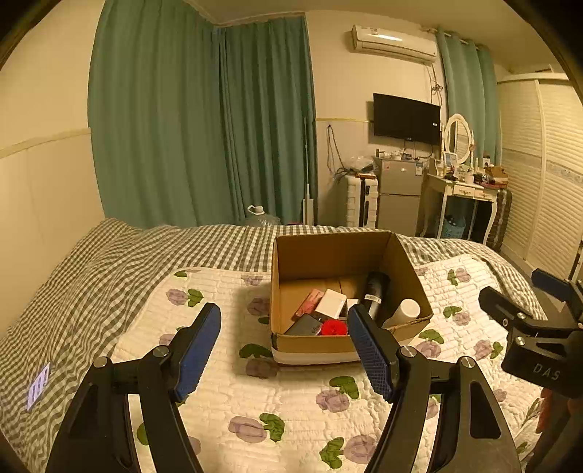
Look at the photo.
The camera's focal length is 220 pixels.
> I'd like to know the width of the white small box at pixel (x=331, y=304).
Roughly 0.038 m.
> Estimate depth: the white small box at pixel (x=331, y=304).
Roughly 0.353 m.
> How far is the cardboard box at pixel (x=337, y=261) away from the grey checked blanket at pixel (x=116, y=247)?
Roughly 0.649 m.
